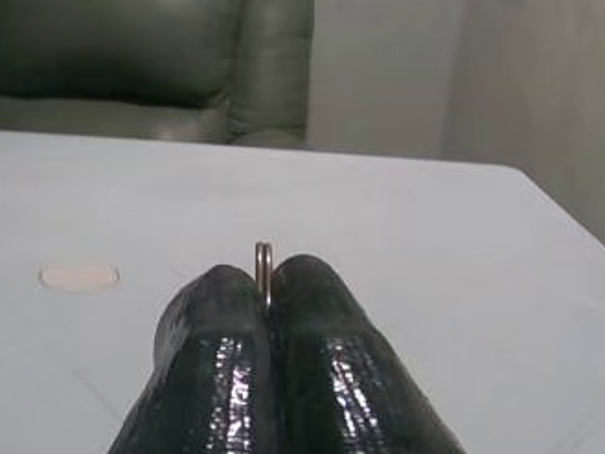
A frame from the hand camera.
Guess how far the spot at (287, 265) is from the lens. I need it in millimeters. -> 100 millimeters
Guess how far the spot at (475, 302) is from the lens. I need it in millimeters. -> 469 millimeters
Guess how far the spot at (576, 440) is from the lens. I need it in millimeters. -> 332 millimeters
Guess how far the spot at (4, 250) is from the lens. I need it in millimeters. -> 458 millimeters
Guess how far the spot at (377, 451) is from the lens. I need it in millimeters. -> 64 millimeters
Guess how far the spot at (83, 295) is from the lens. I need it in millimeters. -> 409 millimeters
